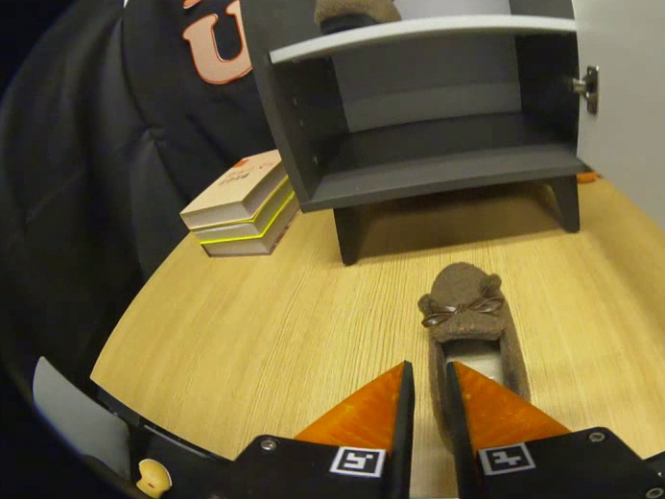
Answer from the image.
Input: So which is further, the point at 383,276 or the point at 218,80?
A: the point at 218,80
B: the point at 383,276
Output: A
Input: Identify whichever of the point at 528,239 and the point at 501,54 lies farther from the camera.
A: the point at 501,54
B: the point at 528,239
Output: A
Input: distance camera the point at 185,264
A: 43.3 cm
B: 63.4 cm
C: 29.6 cm
Output: B
Input: If I'm looking through this camera, how far away is the point at 258,297?
A: 332.7 cm
B: 172.5 cm
C: 89.4 cm
D: 46.4 cm
Output: D
Input: How far from the camera would you say the point at 377,170 is?
A: 83.2 cm
B: 19.6 cm
C: 40.3 cm
Output: C
